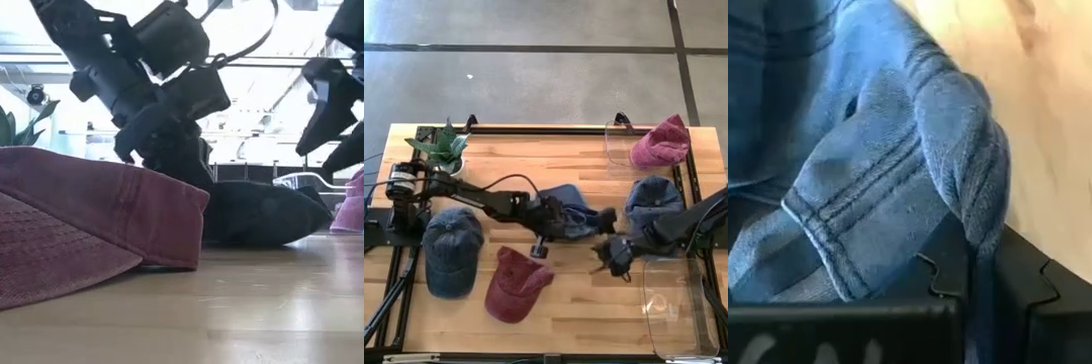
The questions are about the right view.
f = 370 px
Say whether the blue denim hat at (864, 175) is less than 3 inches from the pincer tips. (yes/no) Yes.
